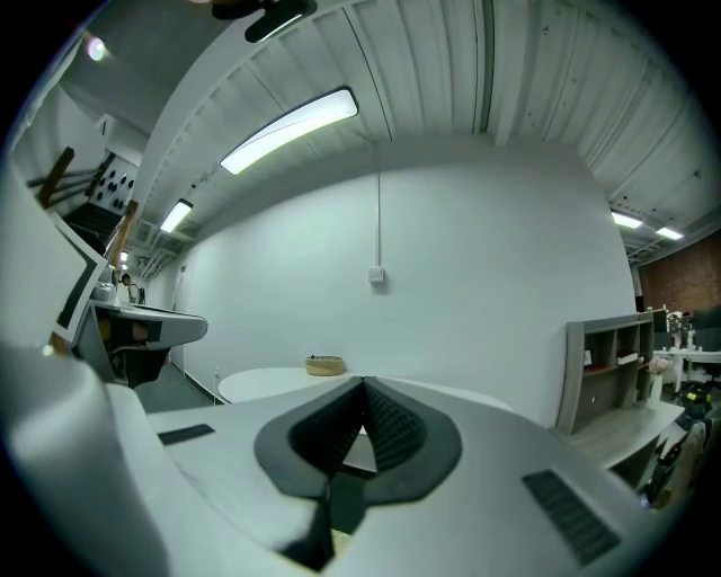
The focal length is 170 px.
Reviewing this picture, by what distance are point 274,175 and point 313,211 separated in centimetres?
88.3

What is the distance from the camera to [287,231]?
4.508ft

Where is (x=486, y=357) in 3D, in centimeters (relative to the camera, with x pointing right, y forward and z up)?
(63.8, 73.3, -33.6)

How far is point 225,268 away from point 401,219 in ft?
6.384

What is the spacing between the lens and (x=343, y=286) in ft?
3.547

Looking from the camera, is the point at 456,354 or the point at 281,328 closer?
the point at 456,354

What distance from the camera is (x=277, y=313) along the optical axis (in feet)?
4.050

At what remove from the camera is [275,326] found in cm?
122.0

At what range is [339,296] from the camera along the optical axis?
1076 millimetres

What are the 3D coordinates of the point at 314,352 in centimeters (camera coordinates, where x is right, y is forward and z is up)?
(-31.1, 106.4, -39.3)

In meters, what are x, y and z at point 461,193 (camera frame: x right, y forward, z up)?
(0.647, 0.929, 0.649)

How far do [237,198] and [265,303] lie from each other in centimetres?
170.6

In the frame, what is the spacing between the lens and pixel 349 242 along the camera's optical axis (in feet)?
3.704

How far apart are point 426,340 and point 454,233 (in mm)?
639

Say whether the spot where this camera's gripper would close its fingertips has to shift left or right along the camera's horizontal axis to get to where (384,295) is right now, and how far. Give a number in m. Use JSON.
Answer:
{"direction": "right", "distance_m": 0.138}

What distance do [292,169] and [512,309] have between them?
7.262 feet

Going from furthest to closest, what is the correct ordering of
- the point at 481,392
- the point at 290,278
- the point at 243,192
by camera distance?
the point at 243,192 > the point at 290,278 > the point at 481,392

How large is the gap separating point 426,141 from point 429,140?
32 millimetres

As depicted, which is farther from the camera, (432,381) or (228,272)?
(228,272)

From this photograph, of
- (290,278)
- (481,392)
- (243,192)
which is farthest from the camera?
(243,192)

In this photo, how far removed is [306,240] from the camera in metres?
1.270

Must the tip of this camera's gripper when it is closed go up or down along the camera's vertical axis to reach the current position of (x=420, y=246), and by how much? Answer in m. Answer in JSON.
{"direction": "up", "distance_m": 0.328}

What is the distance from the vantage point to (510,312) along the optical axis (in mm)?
727

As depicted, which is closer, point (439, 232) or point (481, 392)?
point (481, 392)

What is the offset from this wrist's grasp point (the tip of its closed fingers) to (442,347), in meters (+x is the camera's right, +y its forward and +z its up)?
(0.425, 0.714, -0.236)

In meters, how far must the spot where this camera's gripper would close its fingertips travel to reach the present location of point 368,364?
0.903

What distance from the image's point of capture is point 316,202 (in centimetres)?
132.8
